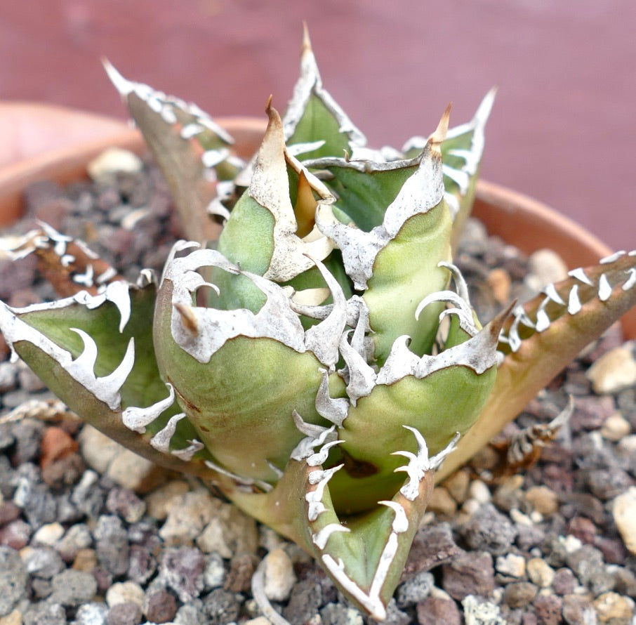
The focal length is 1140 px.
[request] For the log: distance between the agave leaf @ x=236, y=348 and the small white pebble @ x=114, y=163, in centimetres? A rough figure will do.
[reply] 12
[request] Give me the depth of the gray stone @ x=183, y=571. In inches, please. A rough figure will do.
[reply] 7
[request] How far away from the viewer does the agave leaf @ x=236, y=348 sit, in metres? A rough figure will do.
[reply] 0.14
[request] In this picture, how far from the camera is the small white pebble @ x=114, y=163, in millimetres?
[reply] 246
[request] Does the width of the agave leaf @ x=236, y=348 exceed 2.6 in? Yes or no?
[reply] No
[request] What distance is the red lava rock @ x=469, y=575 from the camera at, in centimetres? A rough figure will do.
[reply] 17
